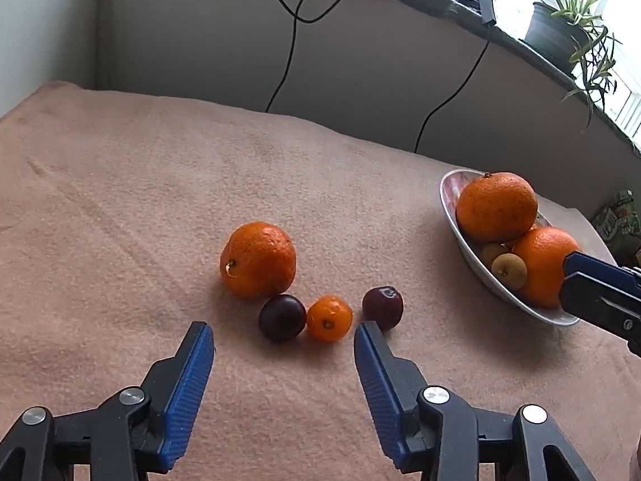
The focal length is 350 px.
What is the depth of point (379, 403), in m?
0.08
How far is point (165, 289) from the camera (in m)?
0.17
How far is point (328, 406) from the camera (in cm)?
14.7
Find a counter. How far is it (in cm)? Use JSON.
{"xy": [66, 215], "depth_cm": 18.3}
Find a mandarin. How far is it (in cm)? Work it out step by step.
Position in the image: (259, 258)
Edges: (257, 221), (257, 300)
Apparent size = 300 - 221 = 79 px
Actual size ≈ 3.9 cm
Distance = focal length · actual size / apparent size = 350 · 3.9 / 79 = 17.3 cm
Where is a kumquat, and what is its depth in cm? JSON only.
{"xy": [330, 317], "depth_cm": 16.2}
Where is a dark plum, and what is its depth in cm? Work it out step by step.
Position in the image: (282, 317)
Edges: (264, 336), (299, 301)
Apparent size = √((299 - 264)² + (336 - 301)²) = 49 px
Actual size ≈ 2.4 cm
Distance = focal length · actual size / apparent size = 350 · 2.4 / 49 = 17.1 cm
